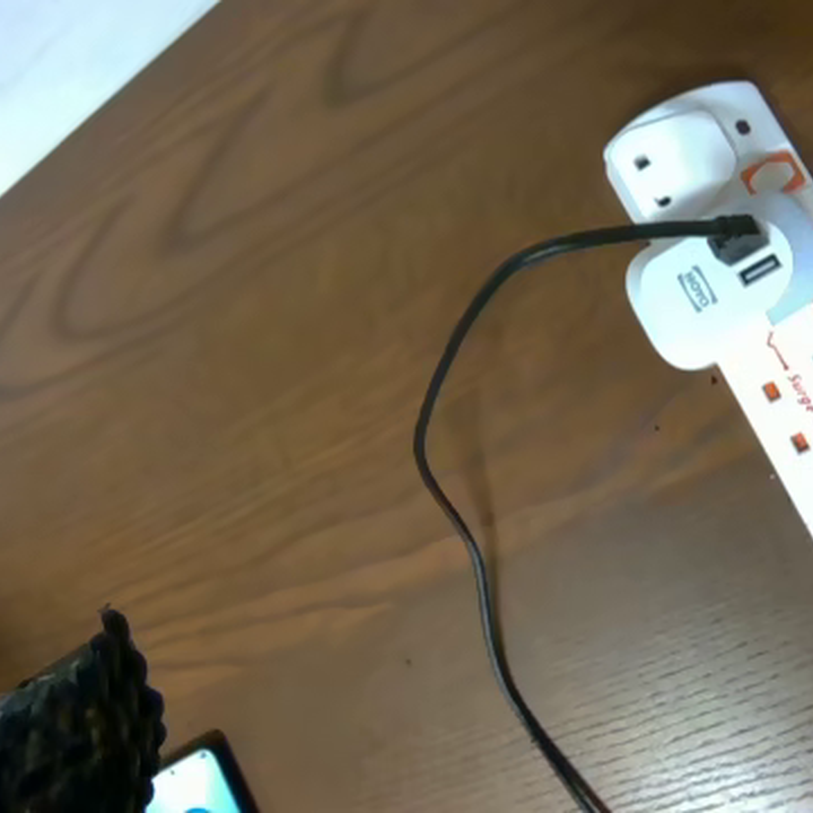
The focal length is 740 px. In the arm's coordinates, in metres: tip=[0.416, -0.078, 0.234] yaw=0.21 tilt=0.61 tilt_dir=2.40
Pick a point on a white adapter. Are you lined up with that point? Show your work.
White adapter: at (710, 285)
Going straight down, the gripper lands at: (699, 512)
Gap right in the picture ≈ 0.011 m
Gap up in the picture ≈ 0.087 m
Picture right, in the arm's axes = (cos(yaw), sin(yaw)) = (cos(0.21), sin(0.21)) = (0.978, 0.208)
Picture up, in the arm's axes = (-sin(yaw), cos(yaw)) = (-0.208, 0.978)
Move = gap right × picture right + gap up × picture up = 0.011 × (0.978, 0.208) + 0.087 × (-0.208, 0.978) = (-0.007, 0.087) m
Target = tip + move = (0.416, -0.078) + (-0.007, 0.087) = (0.409, 0.009) m
Length of the move = √((-0.007)² + 0.087²) = 0.087 m
Lined up (within 0.02 m)? 0.087 ≥ 0.02, so no
